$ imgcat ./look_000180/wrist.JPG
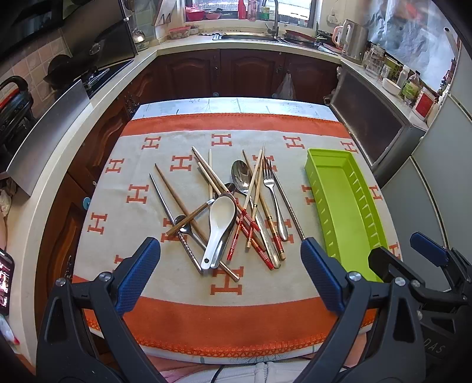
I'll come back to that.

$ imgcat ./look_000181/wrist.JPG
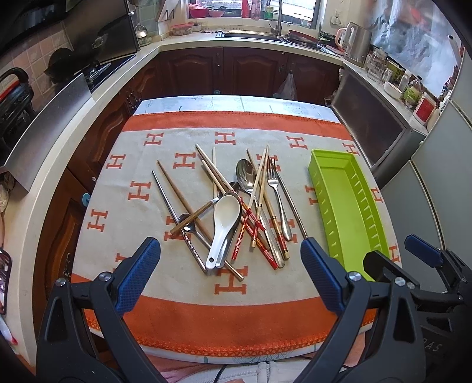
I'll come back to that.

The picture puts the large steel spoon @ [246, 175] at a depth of 32.8 cm.
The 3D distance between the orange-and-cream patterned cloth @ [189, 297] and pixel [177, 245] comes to 8.6 cm.
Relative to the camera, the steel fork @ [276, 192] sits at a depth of 32.9 cm.
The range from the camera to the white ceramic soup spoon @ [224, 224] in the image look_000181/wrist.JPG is 28.2 cm.
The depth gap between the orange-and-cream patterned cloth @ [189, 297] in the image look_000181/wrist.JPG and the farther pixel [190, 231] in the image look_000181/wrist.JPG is 5.9 cm.
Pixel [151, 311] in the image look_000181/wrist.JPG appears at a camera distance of 20.3 cm.
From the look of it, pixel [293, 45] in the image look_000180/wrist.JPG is 78.0 cm from the camera.
